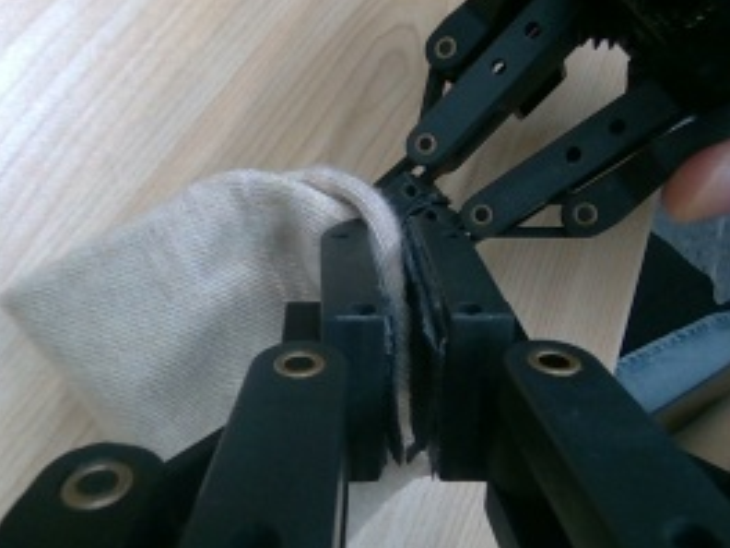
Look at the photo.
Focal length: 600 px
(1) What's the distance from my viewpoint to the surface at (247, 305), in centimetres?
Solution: 10.7 cm.
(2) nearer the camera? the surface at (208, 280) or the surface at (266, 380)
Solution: The surface at (266, 380).
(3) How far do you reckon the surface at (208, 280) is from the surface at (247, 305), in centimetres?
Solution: 0.8 cm.
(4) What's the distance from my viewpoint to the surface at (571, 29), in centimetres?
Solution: 13.7 cm.
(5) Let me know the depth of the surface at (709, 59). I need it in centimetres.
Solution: 11.7 cm.
